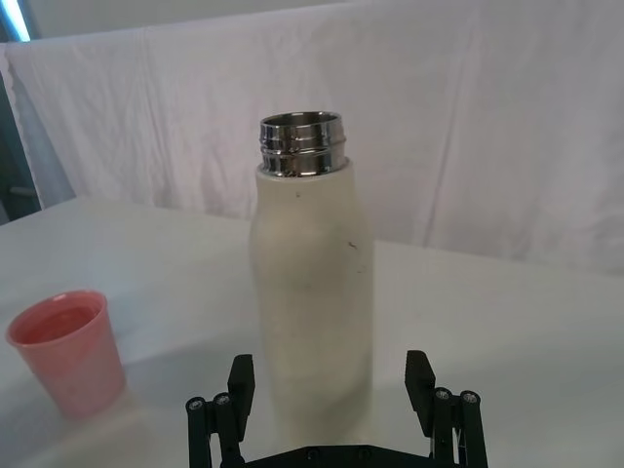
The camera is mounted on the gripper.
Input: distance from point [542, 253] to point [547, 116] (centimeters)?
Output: 17.8
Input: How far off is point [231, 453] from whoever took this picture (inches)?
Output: 5.4
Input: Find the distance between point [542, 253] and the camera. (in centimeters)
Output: 50.9
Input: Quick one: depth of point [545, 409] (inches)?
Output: 11.1
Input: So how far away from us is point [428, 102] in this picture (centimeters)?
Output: 49.0
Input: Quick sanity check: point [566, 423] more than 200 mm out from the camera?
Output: Yep.
